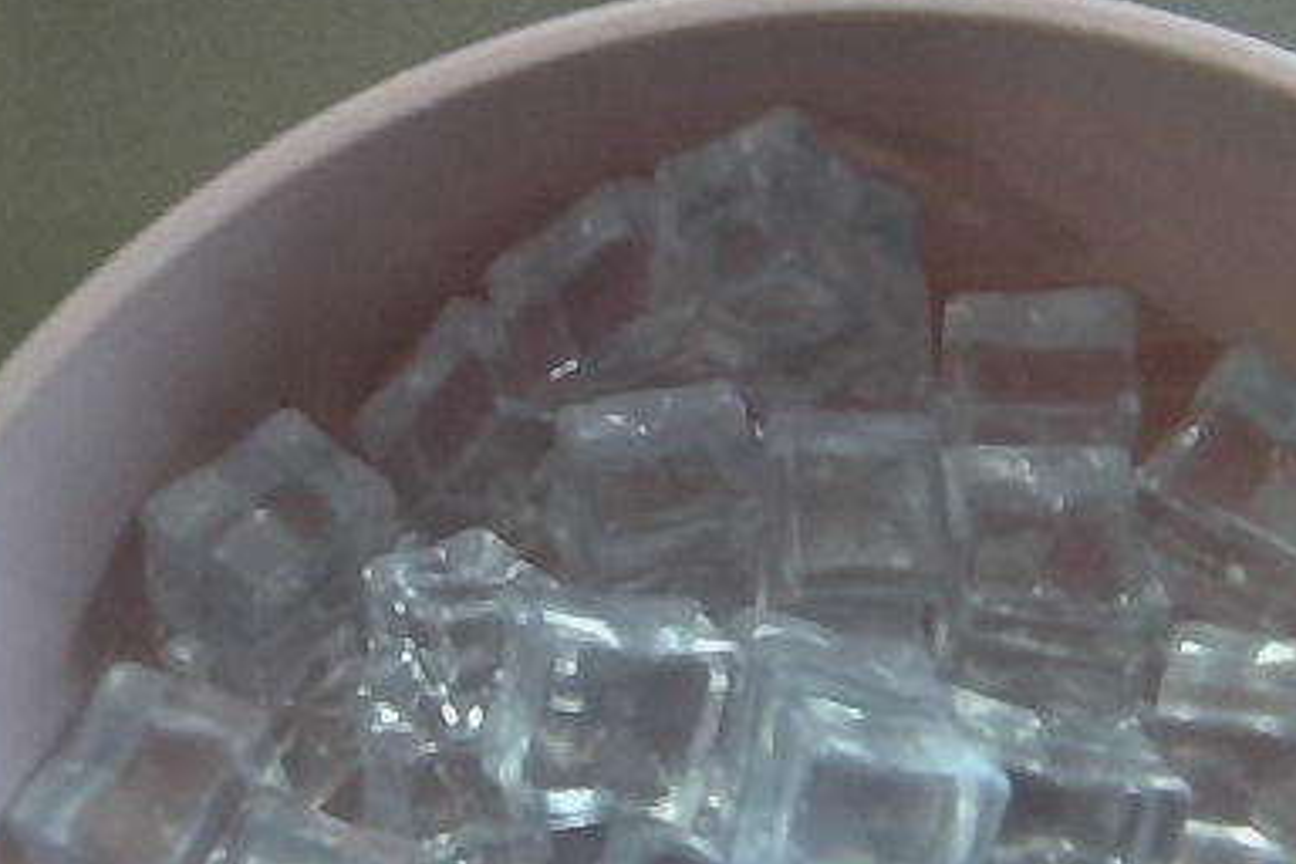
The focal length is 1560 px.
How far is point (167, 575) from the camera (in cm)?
18.5
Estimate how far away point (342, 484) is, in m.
0.191
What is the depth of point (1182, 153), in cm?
15.4
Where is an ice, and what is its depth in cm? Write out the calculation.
Position in the image: (129, 811)
Endpoints: (62, 750), (225, 839)
Span in the image = sqrt((225 - 62)**2 + (839 - 750)**2) = 186 px
Actual span ~ 2.2 cm
Depth = focal length * actual span / span in the image = 1560 * 2.2 / 186 = 18.5 cm
